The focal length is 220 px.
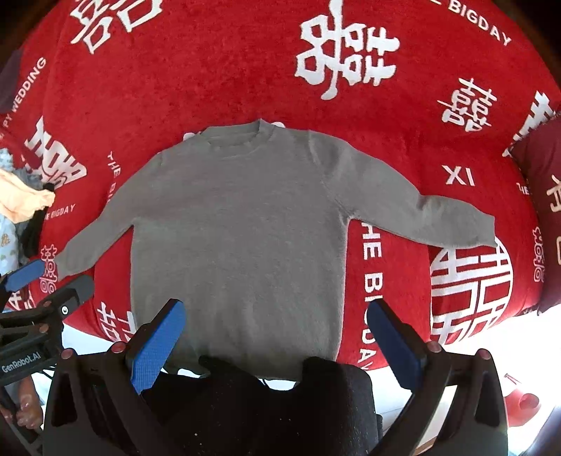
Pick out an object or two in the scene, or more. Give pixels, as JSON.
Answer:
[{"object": "dark red cushion", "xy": [540, 196]}]

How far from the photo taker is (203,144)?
1.423ft

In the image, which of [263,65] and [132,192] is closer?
[263,65]

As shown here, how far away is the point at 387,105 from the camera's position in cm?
35.2

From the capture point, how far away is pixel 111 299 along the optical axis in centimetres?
39.2

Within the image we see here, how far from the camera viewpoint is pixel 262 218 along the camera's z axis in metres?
0.382

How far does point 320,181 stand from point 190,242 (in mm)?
267

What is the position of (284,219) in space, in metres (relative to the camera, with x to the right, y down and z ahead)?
(0.014, -0.034, 0.378)

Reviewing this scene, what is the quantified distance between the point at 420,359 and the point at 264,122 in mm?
469

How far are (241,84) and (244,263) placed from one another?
0.333 meters

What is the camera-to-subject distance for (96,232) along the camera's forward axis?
0.438 meters

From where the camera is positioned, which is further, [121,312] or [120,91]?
[121,312]

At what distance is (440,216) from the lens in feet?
1.209

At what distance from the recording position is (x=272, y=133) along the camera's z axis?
42.2cm

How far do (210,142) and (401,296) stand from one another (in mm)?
504

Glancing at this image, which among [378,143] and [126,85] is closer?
[126,85]

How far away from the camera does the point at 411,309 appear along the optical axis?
13.30 inches

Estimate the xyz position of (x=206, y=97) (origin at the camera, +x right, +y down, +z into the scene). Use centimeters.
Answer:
(-13.8, -27.9, 34.5)
